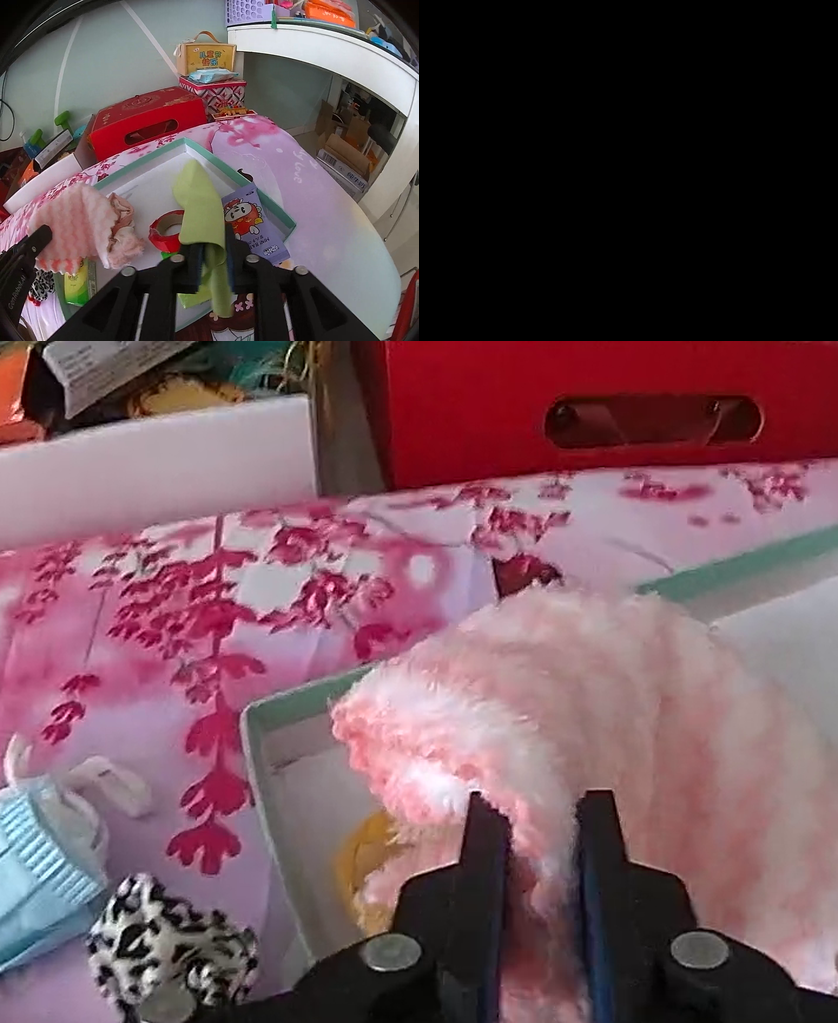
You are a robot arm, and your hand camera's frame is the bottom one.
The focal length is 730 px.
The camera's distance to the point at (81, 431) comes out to 12.7 in.
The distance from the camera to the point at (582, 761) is 4.7 in.
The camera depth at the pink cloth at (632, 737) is 5.2 in.
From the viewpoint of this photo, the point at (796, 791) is 5.8 in away.
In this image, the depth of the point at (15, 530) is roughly 12.6 in.
